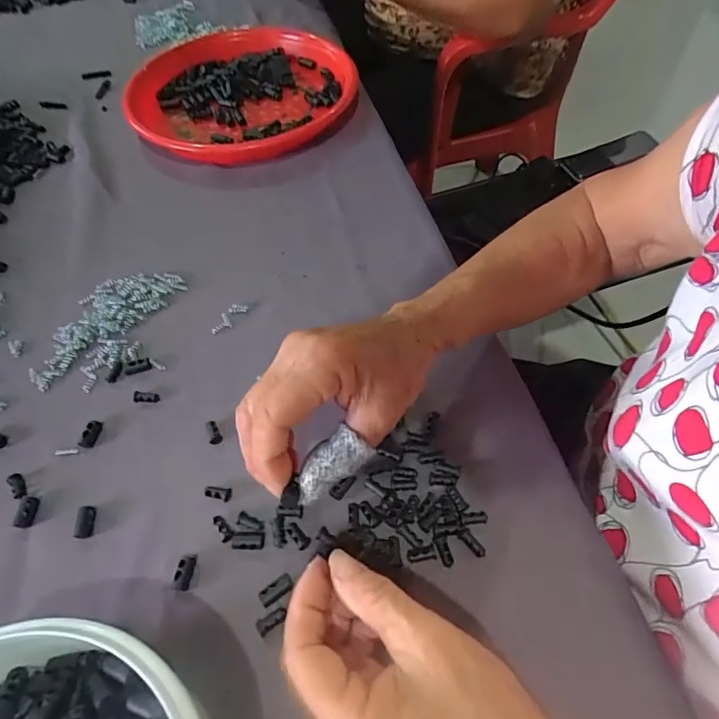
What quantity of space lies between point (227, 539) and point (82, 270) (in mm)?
281

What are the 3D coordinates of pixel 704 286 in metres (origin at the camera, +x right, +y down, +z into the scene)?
(0.184, -0.039, 0.266)

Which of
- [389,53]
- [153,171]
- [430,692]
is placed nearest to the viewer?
[430,692]

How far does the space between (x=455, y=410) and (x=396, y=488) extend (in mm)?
76

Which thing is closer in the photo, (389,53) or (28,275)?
(28,275)

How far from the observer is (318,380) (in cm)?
23.3

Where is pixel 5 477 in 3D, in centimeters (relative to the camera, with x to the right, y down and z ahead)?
(-23.4, 7.8, 32.8)

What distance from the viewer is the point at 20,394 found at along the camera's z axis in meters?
0.364

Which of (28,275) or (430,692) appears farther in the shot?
(28,275)

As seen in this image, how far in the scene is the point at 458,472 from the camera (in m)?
0.317

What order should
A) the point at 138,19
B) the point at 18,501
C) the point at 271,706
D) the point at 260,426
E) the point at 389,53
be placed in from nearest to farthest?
the point at 260,426, the point at 271,706, the point at 18,501, the point at 138,19, the point at 389,53

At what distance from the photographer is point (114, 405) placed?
35.4 cm

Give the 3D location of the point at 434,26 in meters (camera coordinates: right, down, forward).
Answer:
(0.103, -0.461, 0.688)

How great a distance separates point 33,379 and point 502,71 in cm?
70.3

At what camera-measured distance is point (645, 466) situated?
263 millimetres

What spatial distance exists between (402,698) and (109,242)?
16.85 inches

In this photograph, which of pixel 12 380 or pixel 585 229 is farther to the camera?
pixel 12 380

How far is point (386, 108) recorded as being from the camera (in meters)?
0.760

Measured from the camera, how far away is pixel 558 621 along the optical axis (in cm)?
27.0

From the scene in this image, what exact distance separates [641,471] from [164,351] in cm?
33.1

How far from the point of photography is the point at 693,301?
277mm

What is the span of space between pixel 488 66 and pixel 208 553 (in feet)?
2.282

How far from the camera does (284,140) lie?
1.616ft
